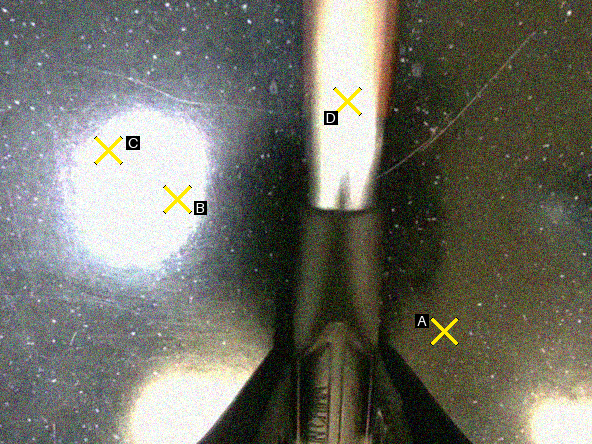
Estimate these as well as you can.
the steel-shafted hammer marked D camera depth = 2.9 in
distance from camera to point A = 3.5 in
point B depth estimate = 3.3 in
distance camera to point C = 3.2 in
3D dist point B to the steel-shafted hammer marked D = 1.4 in
